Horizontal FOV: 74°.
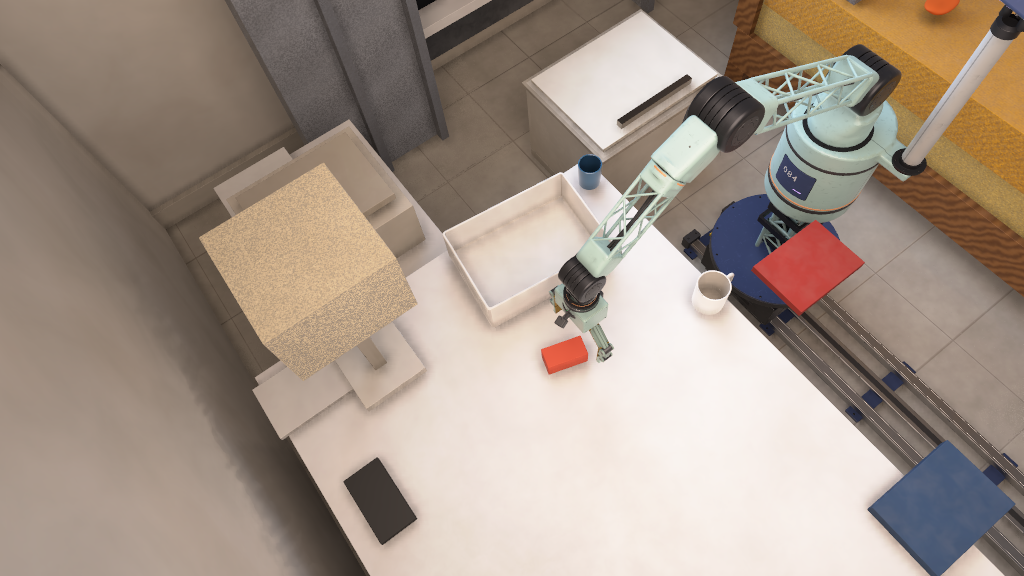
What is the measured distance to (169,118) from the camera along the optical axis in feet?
9.359

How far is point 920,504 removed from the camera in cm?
170.2

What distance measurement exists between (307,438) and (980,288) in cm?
265.8

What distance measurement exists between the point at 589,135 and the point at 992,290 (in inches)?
69.25

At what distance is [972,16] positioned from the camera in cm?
249.3

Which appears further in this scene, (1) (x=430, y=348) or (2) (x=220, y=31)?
(2) (x=220, y=31)

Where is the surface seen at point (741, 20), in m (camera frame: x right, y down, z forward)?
(1.004, -1.170, 3.004)

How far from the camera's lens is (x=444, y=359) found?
2006 millimetres

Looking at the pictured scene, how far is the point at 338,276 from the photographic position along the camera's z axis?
134.9 cm

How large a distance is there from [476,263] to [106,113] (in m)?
1.676

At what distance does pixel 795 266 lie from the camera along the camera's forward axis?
6.632ft

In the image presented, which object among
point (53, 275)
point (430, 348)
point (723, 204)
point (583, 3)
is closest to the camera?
point (53, 275)

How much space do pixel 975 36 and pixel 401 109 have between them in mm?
2217

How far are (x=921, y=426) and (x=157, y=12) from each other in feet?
10.481

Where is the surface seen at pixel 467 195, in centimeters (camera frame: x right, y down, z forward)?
(-20.6, -42.9, 318.2)

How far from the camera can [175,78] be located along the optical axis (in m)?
2.739

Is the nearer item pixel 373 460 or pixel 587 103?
pixel 373 460

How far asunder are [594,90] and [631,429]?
4.818 ft

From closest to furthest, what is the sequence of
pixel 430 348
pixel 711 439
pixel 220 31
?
pixel 711 439
pixel 430 348
pixel 220 31

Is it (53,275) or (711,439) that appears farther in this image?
(711,439)

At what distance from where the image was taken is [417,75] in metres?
2.926

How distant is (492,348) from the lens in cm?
201.0

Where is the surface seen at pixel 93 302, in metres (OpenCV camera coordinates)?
(-1.010, 0.035, 1.657)
